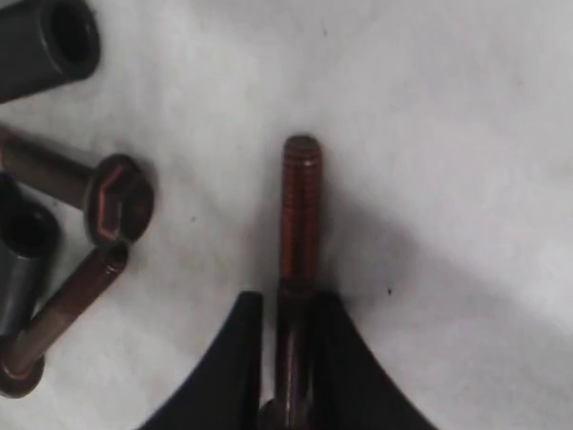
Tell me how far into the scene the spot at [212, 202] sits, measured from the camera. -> Roughly 11.7 cm
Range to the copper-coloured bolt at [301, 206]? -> Roughly 10.1 cm
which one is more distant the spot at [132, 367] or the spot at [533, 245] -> The spot at [132, 367]
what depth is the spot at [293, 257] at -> Roughly 10.5 cm
